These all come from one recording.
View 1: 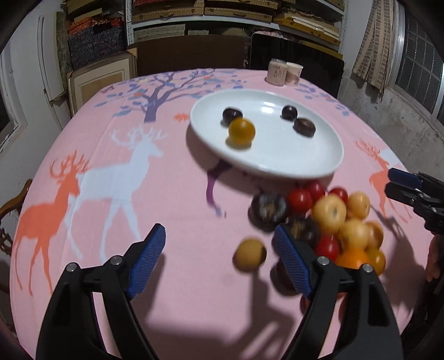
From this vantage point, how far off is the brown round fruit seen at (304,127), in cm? about 26.6 centimeters
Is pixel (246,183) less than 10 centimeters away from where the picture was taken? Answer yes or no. no
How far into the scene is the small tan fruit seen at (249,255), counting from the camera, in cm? about 13.0 centimeters
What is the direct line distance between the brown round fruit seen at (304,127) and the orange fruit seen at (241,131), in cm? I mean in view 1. about 13.5 centimeters
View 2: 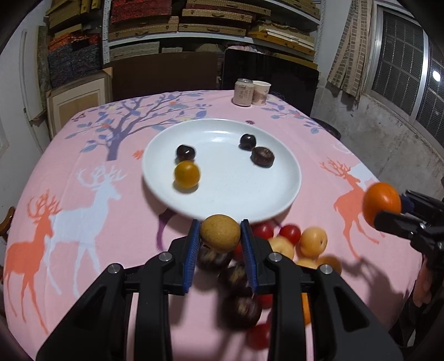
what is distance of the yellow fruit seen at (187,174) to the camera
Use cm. about 22.6 centimeters
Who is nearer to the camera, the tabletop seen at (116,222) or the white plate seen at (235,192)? the tabletop
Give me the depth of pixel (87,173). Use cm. about 24.8 centimeters
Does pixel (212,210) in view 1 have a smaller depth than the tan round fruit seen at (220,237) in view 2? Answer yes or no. no
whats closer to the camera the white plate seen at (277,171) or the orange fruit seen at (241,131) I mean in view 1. the white plate
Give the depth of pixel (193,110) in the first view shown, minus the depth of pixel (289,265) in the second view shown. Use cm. 17.5 centimeters
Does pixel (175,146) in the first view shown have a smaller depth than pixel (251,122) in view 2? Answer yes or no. yes
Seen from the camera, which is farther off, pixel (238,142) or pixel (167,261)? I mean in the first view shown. pixel (238,142)
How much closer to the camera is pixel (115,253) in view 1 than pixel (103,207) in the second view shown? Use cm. 7.4 centimeters
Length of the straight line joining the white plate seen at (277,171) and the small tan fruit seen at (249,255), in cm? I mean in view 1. about 8.8 centimeters
